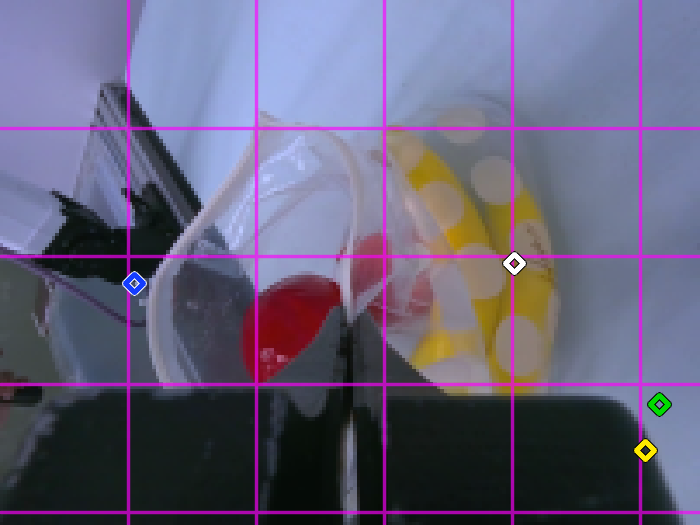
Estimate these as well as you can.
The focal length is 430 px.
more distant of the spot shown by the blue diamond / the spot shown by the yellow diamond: the spot shown by the blue diamond
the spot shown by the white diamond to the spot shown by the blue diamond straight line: 0.565 m
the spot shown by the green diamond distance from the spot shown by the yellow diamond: 0.256 m
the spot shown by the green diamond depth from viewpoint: 0.234 m
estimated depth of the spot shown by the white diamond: 0.237 m
